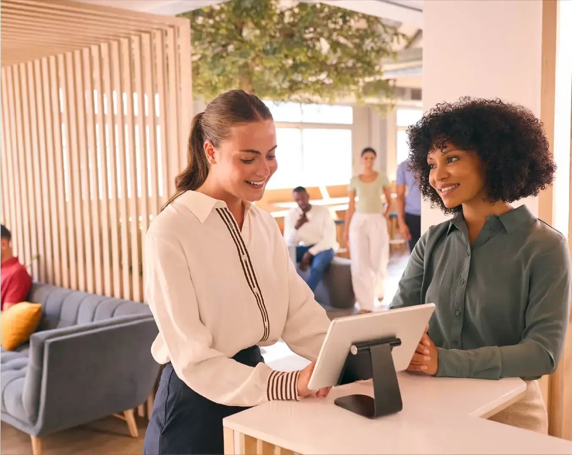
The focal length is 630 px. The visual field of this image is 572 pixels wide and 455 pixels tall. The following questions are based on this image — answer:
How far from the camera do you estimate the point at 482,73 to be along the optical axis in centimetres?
291

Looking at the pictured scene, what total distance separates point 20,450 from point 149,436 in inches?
95.6

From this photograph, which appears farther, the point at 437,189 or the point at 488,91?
the point at 488,91

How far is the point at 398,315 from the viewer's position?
4.82 feet

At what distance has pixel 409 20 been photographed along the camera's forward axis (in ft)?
18.6

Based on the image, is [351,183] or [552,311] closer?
[552,311]

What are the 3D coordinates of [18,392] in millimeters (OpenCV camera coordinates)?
(-1500, 926, 3551)

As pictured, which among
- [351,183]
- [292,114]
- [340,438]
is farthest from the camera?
[292,114]

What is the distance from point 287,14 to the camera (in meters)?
7.09

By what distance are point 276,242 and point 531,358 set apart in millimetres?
778

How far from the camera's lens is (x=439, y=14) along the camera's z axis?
3059 mm

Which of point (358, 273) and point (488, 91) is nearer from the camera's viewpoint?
point (488, 91)

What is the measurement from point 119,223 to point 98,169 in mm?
410

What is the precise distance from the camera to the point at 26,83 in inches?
198

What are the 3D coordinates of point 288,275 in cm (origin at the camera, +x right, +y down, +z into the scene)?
(1, 14, 189)

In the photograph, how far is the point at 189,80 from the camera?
160 inches

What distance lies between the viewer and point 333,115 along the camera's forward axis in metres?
13.1

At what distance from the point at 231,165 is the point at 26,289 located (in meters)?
3.61

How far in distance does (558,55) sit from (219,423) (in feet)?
6.66

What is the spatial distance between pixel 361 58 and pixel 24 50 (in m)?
3.61

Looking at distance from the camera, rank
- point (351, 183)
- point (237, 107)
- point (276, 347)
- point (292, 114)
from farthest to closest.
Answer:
point (292, 114), point (351, 183), point (276, 347), point (237, 107)

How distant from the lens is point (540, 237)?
5.77 ft

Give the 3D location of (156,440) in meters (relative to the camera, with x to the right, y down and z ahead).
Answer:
(-0.36, 0.59, 1.74)
